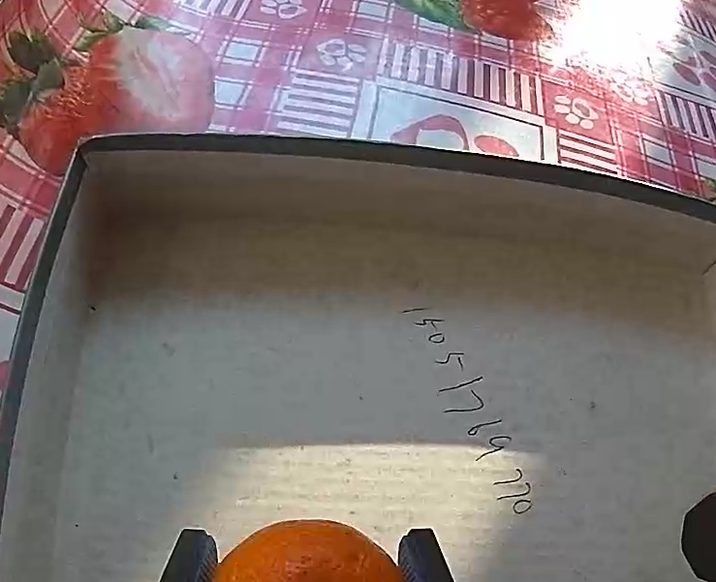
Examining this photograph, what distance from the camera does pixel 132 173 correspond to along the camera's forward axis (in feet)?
0.509

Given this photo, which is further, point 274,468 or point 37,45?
point 37,45

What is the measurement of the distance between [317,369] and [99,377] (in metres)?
0.059

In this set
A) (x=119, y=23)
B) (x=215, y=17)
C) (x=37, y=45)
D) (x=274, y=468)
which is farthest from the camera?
(x=215, y=17)

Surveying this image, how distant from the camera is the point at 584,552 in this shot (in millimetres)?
141

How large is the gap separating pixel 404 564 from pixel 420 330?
7.4 cm

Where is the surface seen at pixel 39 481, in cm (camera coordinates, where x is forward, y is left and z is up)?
(12.6, 7.8, -4.5)

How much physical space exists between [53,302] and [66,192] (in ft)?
0.096

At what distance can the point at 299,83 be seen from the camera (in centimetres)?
21.8

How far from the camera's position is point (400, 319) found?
16.6cm

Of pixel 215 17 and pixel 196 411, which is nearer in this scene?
pixel 196 411

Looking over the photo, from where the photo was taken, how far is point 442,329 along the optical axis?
16.6 cm

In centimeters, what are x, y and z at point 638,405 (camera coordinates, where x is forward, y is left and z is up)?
(16.3, -8.5, -3.1)

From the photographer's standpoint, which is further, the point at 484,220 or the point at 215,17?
the point at 215,17

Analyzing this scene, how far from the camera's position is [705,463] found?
0.517ft

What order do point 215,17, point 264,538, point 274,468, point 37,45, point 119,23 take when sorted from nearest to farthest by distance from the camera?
point 264,538
point 274,468
point 37,45
point 119,23
point 215,17

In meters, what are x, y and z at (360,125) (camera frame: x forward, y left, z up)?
(0.210, -0.002, 0.060)

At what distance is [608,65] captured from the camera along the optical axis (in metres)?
0.253

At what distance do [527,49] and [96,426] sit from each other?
0.755 feet

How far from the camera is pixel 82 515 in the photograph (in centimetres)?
13.1

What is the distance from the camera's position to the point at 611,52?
259 mm

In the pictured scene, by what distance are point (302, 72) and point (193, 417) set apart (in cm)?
14.1
